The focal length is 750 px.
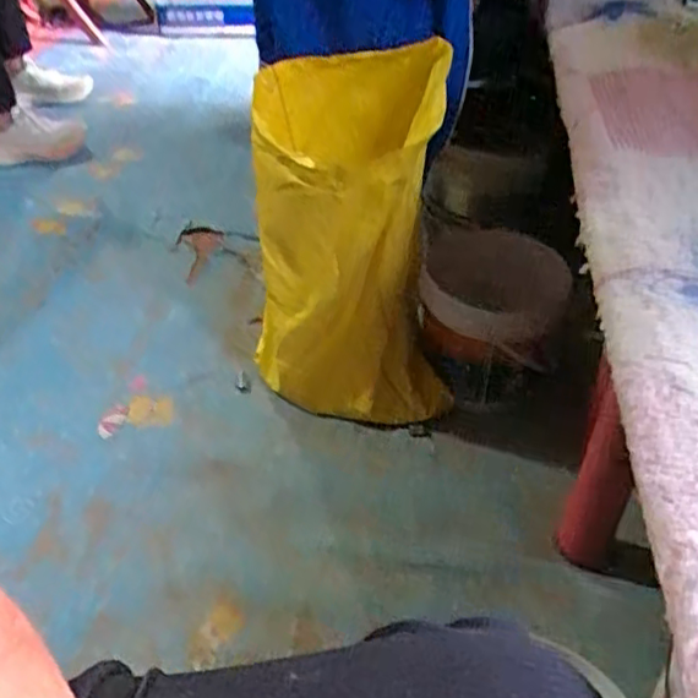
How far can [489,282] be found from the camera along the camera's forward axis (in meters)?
1.119

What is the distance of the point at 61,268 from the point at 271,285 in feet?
1.821

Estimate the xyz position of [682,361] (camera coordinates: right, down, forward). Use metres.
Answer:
(0.180, 0.007, 0.402)

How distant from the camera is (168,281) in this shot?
1271 millimetres

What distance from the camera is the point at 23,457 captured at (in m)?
1.025

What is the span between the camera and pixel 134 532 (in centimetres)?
88.1

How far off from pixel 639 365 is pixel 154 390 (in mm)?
797

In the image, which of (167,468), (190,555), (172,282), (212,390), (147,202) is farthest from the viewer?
(147,202)

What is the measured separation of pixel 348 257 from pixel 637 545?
0.495 metres

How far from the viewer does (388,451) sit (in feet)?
3.275

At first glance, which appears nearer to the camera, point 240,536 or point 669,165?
point 669,165

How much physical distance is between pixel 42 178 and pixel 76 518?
803mm

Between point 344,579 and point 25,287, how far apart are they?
0.780 metres

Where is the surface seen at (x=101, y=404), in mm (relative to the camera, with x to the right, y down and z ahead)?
(-351, 79, 1056)

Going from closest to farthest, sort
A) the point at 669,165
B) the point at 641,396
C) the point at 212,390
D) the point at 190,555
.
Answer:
the point at 641,396
the point at 669,165
the point at 190,555
the point at 212,390

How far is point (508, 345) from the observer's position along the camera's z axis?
0.984m

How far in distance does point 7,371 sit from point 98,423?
209mm

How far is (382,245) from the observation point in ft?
3.125

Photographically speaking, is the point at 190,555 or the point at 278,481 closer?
the point at 190,555

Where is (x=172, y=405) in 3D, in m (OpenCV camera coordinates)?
(-0.246, 0.079, 1.039)

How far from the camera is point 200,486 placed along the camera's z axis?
957 mm

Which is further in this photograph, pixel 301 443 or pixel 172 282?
pixel 172 282

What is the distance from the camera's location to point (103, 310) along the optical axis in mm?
1256
